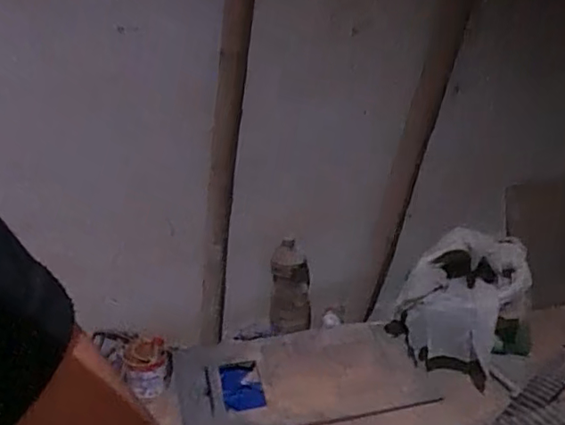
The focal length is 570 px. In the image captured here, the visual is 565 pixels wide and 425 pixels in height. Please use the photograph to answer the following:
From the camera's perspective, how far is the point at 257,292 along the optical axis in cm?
149.6

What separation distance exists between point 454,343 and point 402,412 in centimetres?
20.0

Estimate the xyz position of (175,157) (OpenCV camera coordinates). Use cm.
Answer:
(-27.2, -13.9, 143.7)

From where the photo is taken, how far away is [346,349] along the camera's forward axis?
1.429 m

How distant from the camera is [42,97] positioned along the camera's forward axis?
4.709ft

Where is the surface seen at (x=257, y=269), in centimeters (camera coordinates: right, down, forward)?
(-6.6, 14.7, 147.3)

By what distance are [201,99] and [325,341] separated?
67.3cm

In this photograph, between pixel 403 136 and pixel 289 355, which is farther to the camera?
pixel 289 355

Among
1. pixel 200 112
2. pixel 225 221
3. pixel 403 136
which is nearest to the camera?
pixel 403 136

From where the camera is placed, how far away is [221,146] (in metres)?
1.351

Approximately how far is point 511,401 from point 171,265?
90.2 centimetres

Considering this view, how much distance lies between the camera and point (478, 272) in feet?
4.548

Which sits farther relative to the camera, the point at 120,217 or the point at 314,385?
the point at 120,217

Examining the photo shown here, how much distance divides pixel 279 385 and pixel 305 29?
2.940ft

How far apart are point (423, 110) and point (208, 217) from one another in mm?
637

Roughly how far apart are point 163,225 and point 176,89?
0.375 m

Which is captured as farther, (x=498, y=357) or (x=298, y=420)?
(x=498, y=357)

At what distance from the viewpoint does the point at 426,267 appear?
1.368 m

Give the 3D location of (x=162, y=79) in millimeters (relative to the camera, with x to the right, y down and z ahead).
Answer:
(-278, -307, 1318)

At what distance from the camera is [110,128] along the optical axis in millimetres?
1464

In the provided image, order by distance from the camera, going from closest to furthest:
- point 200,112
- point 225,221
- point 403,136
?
point 403,136 < point 200,112 < point 225,221

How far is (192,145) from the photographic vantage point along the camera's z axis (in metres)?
1.387

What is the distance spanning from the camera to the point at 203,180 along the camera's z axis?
143.8 centimetres
